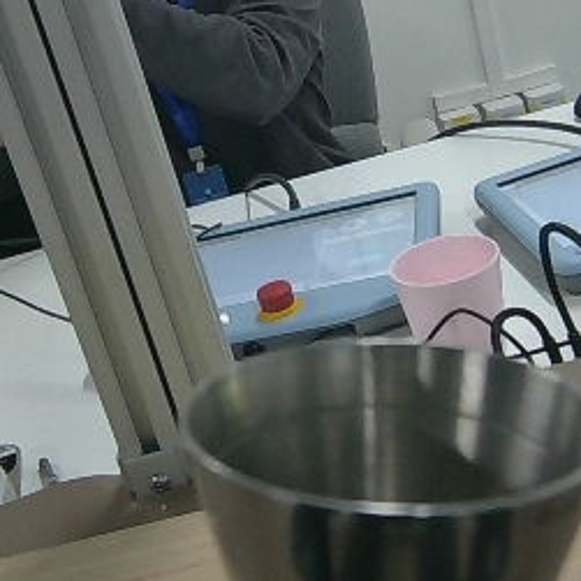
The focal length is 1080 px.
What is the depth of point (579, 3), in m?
2.427
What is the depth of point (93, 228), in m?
0.471
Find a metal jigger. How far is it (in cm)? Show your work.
Position in the image: (371, 549)
Edges: (223, 556), (563, 556)
Span in the image = 563 − 223 = 340 px
Actual span ≈ 3.6 cm
Distance from the camera = focal length × actual span ÷ span in the image = 1080 × 3.6 ÷ 340 = 11.4 cm
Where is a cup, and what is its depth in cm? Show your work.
Position in the image: (443, 274)
Edges: (399, 291), (501, 291)
Span in the image = 501 − 399 = 102 px
Actual span ≈ 6.8 cm
Distance from the camera = focal length × actual span ÷ span in the image = 1080 × 6.8 ÷ 102 = 72.0 cm
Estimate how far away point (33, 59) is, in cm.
44.2
